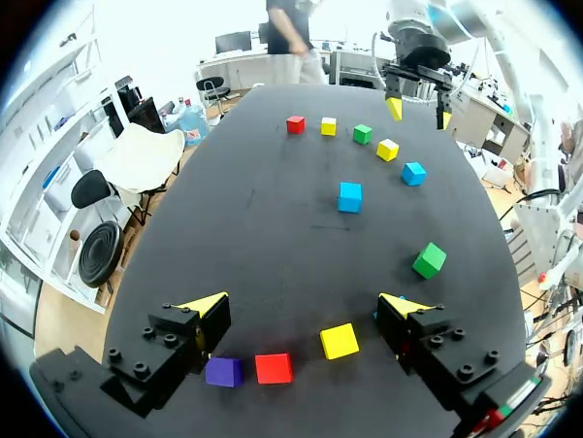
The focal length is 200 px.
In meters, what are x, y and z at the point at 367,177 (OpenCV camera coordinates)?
(0.131, -0.073, 0.335)

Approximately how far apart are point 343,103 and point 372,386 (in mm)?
667

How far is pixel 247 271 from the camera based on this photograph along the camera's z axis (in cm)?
24.5

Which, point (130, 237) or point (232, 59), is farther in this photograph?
point (232, 59)

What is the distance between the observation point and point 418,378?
0.14 m

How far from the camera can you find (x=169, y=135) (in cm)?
111.7

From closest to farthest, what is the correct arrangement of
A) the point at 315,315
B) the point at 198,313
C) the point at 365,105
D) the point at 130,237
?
the point at 198,313 → the point at 315,315 → the point at 365,105 → the point at 130,237

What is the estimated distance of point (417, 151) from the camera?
1.262ft

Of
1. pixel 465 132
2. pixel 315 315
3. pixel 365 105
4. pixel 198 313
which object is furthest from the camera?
pixel 465 132

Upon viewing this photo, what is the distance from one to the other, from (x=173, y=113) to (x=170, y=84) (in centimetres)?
48.7

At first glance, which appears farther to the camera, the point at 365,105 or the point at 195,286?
the point at 365,105

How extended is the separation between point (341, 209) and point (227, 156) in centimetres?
25.8

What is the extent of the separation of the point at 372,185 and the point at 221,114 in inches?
91.31

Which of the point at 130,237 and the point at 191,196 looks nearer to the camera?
the point at 191,196

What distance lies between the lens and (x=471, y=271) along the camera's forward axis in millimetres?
210

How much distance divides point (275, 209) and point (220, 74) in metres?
3.51

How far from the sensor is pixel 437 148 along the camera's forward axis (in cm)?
39.6

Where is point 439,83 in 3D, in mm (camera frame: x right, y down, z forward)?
(256, -243, 227)

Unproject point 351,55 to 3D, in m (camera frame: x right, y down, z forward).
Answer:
(0.770, -2.207, 2.014)

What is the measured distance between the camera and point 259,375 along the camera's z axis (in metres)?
0.15

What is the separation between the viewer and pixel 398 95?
9.81 inches

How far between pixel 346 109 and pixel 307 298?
519 millimetres

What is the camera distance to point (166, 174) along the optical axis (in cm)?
105.8
